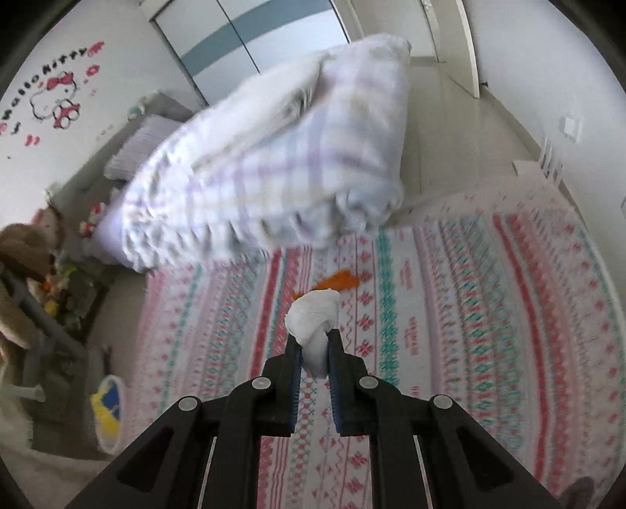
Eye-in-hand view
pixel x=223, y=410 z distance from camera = 68 millimeters
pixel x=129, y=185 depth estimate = 1054 millimeters
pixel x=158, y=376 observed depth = 297 millimeters
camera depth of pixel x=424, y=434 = 61 millimeters
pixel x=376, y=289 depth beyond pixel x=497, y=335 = 80 millimeters
